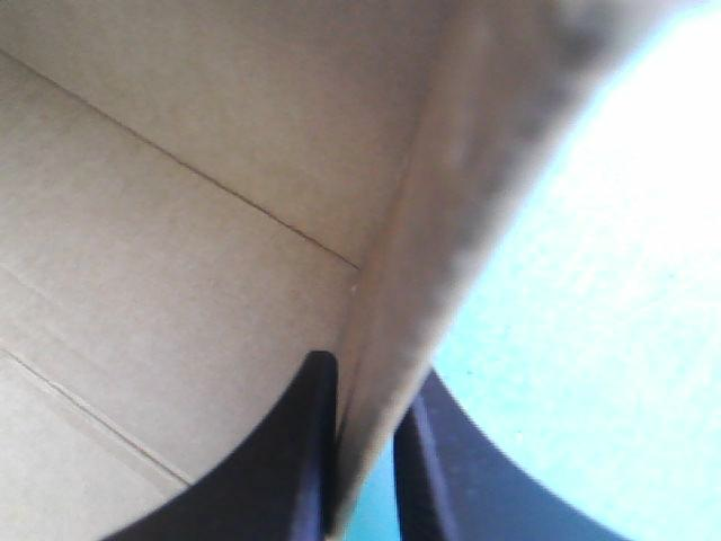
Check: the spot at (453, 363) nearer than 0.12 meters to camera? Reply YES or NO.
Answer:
NO
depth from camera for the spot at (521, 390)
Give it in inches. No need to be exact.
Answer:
8 inches
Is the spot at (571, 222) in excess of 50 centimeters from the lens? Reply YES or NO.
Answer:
NO
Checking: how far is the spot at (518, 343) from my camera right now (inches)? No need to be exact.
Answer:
9 inches
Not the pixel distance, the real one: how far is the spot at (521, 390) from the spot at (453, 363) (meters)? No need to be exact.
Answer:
0.03 meters
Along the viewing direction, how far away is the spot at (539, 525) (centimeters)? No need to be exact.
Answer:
6 centimeters
